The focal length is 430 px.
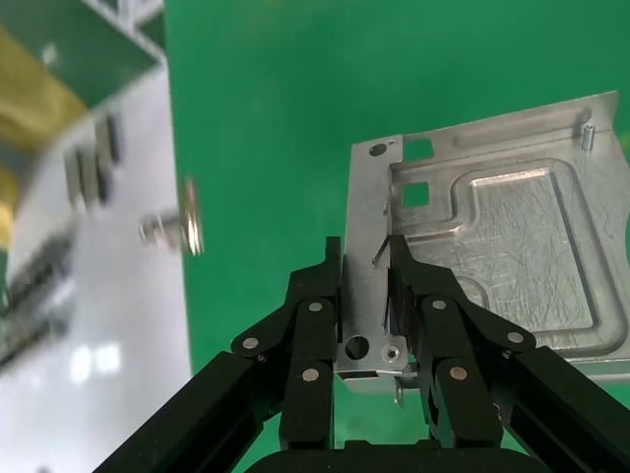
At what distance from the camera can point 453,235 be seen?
0.19 meters

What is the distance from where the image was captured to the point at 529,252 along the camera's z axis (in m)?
0.17

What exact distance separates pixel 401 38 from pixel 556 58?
0.12 metres

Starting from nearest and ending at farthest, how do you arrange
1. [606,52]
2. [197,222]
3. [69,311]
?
[606,52] < [197,222] < [69,311]

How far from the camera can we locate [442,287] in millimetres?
127

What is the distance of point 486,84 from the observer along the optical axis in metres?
0.29

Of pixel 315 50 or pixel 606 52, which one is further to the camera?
pixel 315 50

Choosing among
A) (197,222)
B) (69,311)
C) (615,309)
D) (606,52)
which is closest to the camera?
(615,309)

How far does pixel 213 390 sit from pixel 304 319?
3.2 cm

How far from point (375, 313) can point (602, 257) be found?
96mm

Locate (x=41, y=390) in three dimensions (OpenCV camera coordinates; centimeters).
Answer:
(-30.4, 17.2, 48.7)

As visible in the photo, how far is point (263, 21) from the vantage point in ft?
1.40

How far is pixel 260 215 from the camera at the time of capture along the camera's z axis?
0.34m

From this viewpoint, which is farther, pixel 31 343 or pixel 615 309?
pixel 31 343

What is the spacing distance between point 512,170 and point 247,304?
0.676 feet

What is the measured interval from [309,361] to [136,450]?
3.9 centimetres

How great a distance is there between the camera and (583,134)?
19.0cm

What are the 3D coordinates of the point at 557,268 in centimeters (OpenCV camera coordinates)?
(9.7, 1.3, 16.6)

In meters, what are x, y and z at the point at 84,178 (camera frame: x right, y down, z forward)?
(-0.313, -0.078, 0.598)

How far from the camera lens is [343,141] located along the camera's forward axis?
332 mm

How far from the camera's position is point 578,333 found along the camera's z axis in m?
0.15

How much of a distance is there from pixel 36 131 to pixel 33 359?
0.34m

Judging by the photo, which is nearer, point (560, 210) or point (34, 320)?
point (560, 210)
